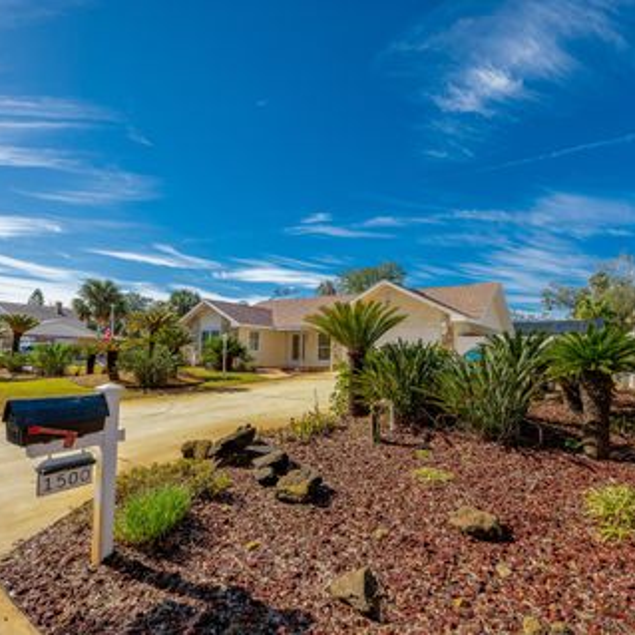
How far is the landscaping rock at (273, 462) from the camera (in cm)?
466.4
